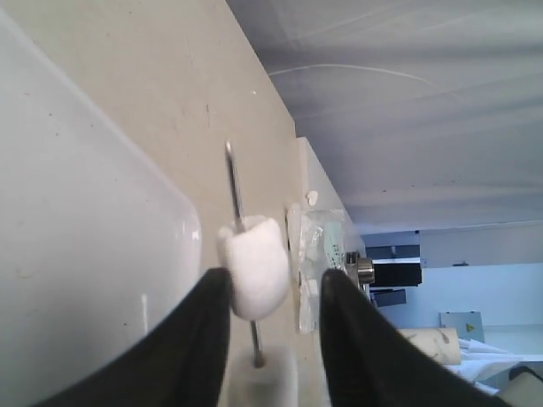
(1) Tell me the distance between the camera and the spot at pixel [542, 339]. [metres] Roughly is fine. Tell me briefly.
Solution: Roughly 4.0m.
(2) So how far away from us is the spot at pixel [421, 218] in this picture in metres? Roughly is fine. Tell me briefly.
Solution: Roughly 1.8m from the viewpoint.
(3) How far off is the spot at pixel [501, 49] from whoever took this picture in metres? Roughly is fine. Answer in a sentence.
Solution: I'd say 0.8m.
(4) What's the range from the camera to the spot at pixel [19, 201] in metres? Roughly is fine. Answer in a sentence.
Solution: The depth is 0.2m.
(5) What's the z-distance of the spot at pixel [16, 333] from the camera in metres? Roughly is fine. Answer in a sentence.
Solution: It's about 0.2m away.
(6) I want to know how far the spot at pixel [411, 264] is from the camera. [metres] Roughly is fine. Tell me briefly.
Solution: Roughly 4.3m from the viewpoint.
